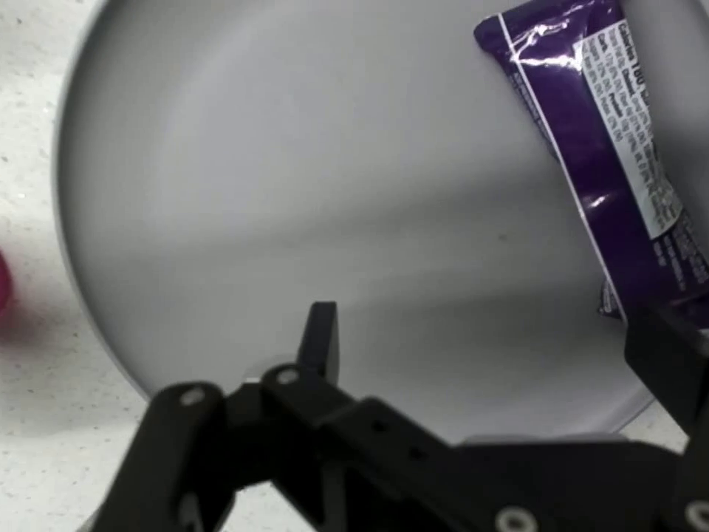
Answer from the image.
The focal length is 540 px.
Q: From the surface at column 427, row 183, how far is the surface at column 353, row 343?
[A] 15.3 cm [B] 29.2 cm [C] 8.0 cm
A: [C] 8.0 cm
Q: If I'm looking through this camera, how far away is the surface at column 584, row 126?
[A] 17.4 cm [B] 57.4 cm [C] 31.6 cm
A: [A] 17.4 cm
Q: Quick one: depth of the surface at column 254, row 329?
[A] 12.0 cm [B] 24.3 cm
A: [B] 24.3 cm
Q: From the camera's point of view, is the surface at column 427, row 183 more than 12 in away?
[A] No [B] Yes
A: [A] No
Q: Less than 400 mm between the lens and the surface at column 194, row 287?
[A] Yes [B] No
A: [A] Yes
